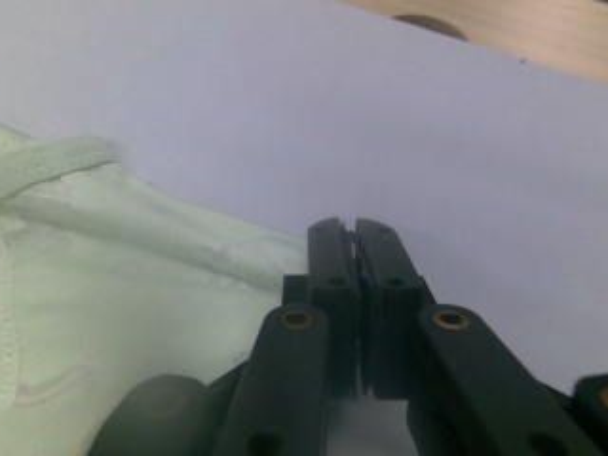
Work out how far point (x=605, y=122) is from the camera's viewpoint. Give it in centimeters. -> 14.6 centimeters
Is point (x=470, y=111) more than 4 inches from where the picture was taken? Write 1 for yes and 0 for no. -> 1
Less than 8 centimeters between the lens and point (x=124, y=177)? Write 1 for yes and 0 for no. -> 0
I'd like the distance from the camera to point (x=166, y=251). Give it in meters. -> 0.098 meters
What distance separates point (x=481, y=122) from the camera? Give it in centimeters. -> 14.5 centimeters
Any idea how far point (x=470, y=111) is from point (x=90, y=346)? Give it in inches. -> 5.5 inches
